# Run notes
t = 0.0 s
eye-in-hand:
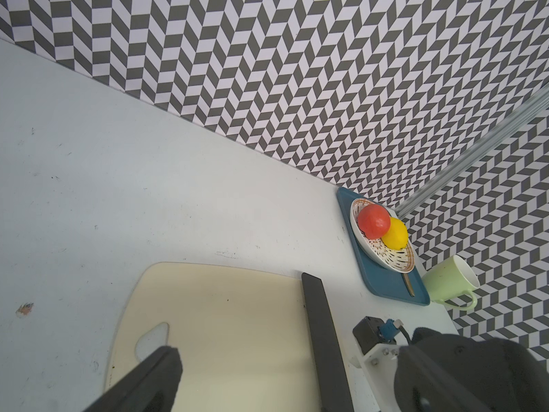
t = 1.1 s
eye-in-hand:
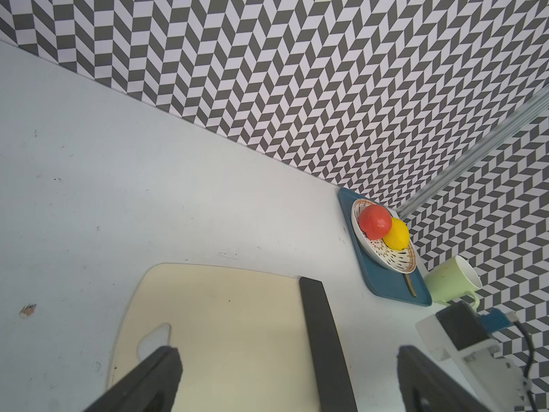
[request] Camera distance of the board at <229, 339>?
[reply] 27.8 centimeters
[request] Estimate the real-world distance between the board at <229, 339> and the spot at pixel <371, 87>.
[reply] 54.0 centimeters
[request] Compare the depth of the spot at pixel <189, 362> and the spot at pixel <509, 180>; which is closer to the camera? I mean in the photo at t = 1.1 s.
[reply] the spot at pixel <189, 362>
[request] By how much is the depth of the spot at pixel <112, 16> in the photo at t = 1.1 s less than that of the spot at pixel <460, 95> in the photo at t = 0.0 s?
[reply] 21.1 centimeters
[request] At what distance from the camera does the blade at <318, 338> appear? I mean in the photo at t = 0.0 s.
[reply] 33.6 centimeters
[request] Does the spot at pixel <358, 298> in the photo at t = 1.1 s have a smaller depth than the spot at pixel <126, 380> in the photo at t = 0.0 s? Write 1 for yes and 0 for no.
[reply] 0
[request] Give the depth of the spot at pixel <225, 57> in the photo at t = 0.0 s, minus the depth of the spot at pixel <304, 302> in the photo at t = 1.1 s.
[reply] 7.0 centimeters
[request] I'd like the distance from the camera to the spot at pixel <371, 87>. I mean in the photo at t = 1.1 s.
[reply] 52.5 centimeters
